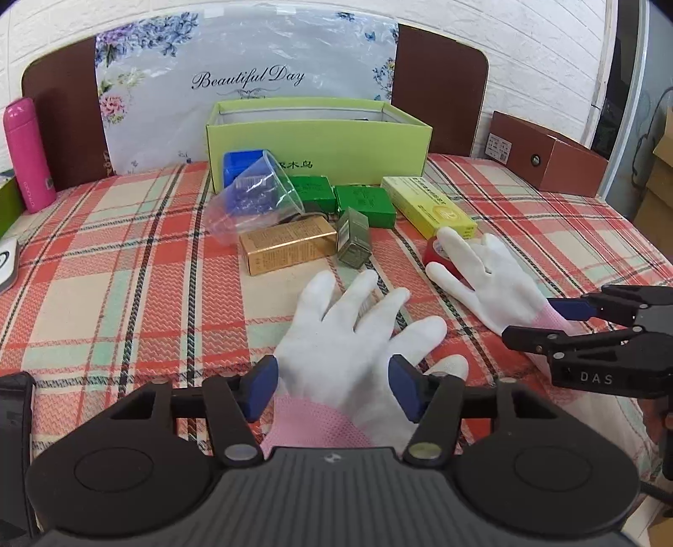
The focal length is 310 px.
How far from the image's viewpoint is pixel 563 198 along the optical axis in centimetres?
49.7

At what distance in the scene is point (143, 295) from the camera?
0.229 metres

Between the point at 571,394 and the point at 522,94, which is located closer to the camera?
the point at 571,394

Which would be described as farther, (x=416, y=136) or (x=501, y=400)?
(x=416, y=136)

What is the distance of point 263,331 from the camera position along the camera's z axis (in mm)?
216

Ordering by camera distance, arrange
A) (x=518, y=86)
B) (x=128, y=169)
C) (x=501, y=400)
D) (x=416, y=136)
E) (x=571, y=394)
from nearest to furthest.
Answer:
1. (x=501, y=400)
2. (x=571, y=394)
3. (x=416, y=136)
4. (x=128, y=169)
5. (x=518, y=86)

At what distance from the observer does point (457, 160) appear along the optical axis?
0.526 meters

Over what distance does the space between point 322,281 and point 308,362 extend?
0.252 ft

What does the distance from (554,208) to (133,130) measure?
0.734 metres

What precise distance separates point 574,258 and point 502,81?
1.455 feet

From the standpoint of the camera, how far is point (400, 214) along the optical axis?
357 millimetres

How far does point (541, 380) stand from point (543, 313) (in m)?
0.053

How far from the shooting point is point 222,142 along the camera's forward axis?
308 millimetres

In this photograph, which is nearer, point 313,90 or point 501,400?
point 501,400

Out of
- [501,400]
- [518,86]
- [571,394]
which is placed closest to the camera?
[501,400]

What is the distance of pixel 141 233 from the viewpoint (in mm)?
289

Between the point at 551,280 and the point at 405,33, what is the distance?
451 mm

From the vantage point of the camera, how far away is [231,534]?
0.036 meters

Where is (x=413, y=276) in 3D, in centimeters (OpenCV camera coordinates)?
(7.3, -0.7, 27.5)

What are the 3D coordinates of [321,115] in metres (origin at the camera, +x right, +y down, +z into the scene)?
(-0.017, -0.275, 0.455)

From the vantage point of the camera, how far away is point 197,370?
18.6 cm

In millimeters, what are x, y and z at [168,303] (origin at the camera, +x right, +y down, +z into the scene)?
(-132, 15, 226)

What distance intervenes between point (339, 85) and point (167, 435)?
522 millimetres
